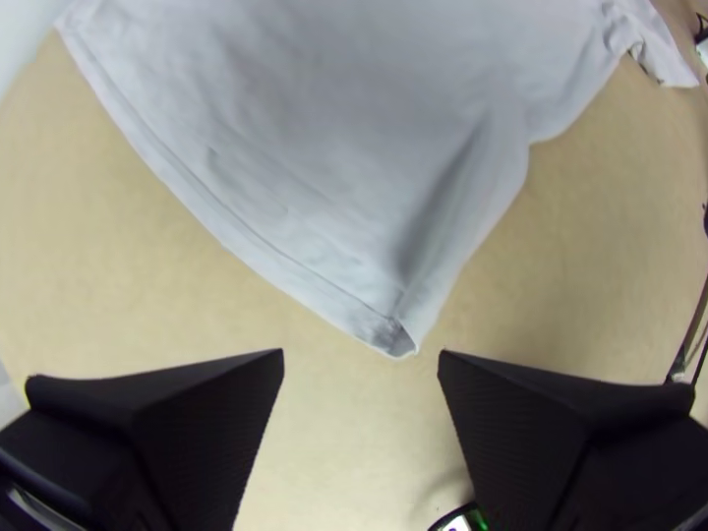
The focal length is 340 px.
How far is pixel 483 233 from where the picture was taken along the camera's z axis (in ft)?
0.675

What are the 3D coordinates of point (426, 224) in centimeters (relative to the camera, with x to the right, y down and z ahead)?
(4.4, -2.5, 20.6)

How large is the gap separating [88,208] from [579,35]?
0.459m

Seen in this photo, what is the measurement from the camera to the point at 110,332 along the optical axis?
0.657 ft

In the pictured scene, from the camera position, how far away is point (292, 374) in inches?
7.94

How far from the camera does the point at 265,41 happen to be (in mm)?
208

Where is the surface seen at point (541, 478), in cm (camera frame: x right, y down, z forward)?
(3.5, 4.0, 4.8)

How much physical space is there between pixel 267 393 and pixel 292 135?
6.56 inches

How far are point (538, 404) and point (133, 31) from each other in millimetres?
372

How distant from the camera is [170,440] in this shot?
0.047 m

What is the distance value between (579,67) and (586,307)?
21.0 cm

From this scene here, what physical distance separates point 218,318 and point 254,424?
0.132 metres

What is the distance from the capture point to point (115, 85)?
0.205m

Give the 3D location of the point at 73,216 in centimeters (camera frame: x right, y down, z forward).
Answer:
(-22.6, -4.0, 20.2)

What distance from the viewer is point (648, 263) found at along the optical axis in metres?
0.206

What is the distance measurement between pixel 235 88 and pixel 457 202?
172mm

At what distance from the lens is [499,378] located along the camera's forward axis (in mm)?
68

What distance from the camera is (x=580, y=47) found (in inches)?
8.43
